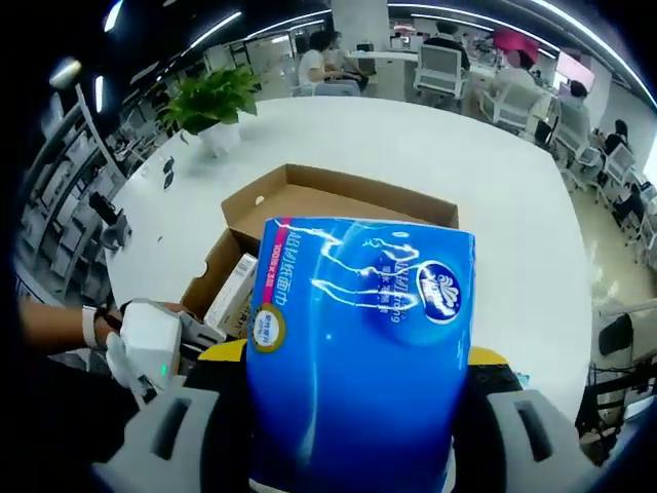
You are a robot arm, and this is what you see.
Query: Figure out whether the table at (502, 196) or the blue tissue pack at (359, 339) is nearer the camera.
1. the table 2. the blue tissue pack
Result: 2
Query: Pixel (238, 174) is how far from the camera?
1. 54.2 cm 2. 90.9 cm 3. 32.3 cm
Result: 1
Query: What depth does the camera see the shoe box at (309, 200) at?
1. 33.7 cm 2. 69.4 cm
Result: 1
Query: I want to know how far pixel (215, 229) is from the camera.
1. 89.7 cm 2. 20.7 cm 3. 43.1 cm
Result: 3
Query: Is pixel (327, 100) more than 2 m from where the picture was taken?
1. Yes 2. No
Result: 2
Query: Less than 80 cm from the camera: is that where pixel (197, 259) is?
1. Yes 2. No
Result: 1
